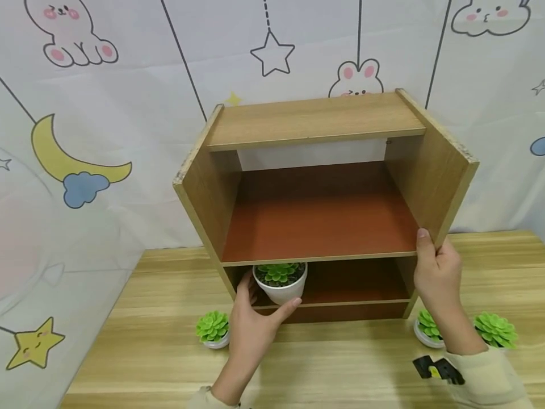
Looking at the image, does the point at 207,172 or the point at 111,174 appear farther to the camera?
the point at 111,174

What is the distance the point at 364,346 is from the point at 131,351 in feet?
1.46

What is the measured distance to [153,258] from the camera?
74.8 centimetres

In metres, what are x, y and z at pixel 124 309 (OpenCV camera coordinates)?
(-0.323, 0.255, 0.635)

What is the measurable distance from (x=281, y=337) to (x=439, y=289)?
0.32 m

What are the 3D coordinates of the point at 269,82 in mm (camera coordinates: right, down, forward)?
(-4, -229, 471)

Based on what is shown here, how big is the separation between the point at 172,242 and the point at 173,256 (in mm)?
47

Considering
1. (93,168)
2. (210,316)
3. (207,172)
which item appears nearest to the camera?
(207,172)

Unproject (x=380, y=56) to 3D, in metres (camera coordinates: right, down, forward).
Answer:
(0.174, -0.262, 0.434)

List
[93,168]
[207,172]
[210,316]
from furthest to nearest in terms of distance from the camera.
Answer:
1. [93,168]
2. [210,316]
3. [207,172]

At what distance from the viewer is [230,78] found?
0.47m

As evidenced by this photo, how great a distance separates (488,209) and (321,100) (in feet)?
1.59

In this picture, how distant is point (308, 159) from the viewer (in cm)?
56.3

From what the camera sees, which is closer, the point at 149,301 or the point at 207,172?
the point at 207,172

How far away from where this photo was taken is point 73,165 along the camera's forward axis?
0.58 m

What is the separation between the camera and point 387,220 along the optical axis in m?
0.46

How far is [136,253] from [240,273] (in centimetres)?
40.2

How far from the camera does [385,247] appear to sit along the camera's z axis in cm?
41.0

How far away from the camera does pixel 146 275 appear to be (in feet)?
2.30

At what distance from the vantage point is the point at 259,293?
506 millimetres

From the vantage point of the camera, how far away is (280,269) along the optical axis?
440 mm

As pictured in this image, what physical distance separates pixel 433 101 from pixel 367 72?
127 mm
